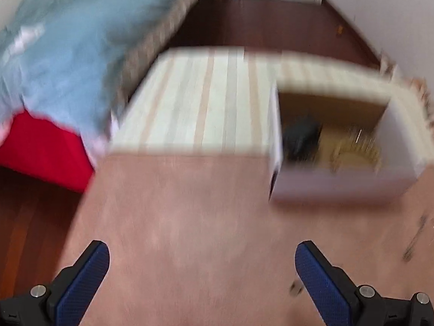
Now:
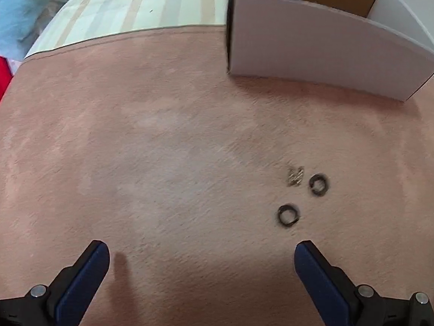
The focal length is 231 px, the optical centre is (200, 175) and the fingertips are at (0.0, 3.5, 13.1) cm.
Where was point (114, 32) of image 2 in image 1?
[188, 152]
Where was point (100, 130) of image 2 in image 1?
[186, 228]
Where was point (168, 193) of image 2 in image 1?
[230, 273]
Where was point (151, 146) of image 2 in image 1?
[221, 244]
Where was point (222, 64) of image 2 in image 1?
[265, 191]
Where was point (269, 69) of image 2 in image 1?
[294, 198]
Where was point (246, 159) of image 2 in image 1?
[276, 256]
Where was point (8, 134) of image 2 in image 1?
[107, 216]
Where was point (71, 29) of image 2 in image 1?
[150, 135]
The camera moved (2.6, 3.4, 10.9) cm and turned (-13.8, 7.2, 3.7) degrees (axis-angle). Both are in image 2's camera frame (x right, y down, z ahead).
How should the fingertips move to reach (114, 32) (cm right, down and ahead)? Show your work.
In image 1: (188, 152)
Lens distortion: too large to triangulate
Depth ≈ 18.6 cm
Right of the camera ≈ -8.6 cm
Down from the camera ≈ -14.2 cm
From the fingertips = (right, down, depth) - fingertips = (-8.6, -14.2, 18.6) - (0.0, 3.5, 13.1) = (-8.6, -17.7, 5.5) cm
Between the fingers? no
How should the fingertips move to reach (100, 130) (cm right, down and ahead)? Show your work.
In image 1: (186, 228)
Lens distortion: too large to triangulate
Depth ≈ 15.2 cm
Right of the camera ≈ -7.1 cm
Down from the camera ≈ -3.2 cm
From the fingertips = (right, down, depth) - fingertips = (-7.1, -3.2, 15.2) - (0.0, 3.5, 13.1) = (-7.1, -6.7, 2.1) cm
Between the fingers? no
